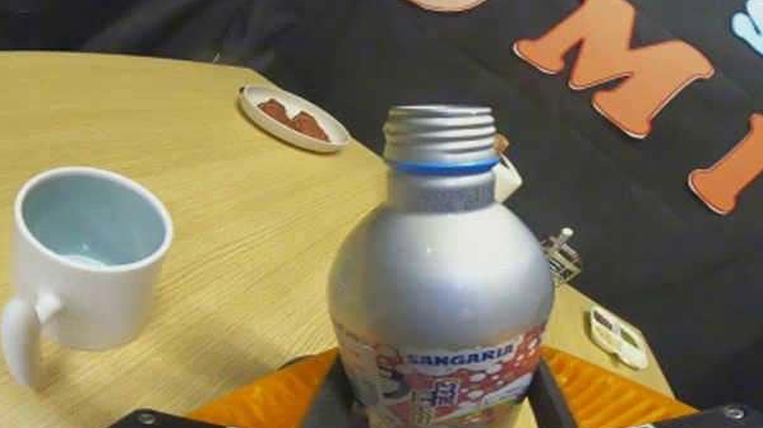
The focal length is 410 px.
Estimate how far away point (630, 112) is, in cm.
81.0
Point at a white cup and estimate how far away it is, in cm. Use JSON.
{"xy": [91, 221], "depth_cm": 18.8}
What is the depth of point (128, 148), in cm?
34.6
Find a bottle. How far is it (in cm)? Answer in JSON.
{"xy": [443, 278], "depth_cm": 9.7}
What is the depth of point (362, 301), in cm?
10.3
